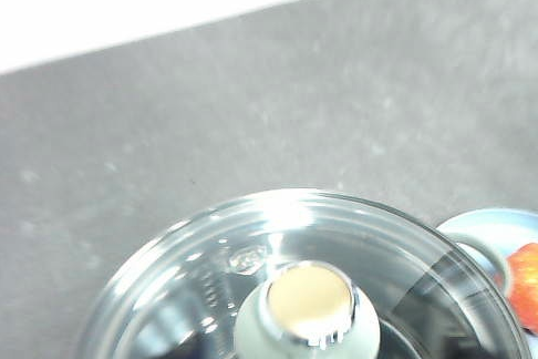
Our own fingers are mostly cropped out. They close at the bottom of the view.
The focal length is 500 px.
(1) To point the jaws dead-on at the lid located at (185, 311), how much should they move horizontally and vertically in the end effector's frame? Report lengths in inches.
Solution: Go 3.5 inches left and 3.2 inches down.
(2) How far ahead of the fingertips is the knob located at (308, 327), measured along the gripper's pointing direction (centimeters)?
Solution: The knob located at (308, 327): 7.1 centimeters.
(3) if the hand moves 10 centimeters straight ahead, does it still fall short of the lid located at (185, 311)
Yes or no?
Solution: yes
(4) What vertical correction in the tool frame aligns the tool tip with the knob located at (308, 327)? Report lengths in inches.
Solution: It's 1.4 inches down in the gripper's frame.
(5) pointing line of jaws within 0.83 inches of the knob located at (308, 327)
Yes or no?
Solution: no
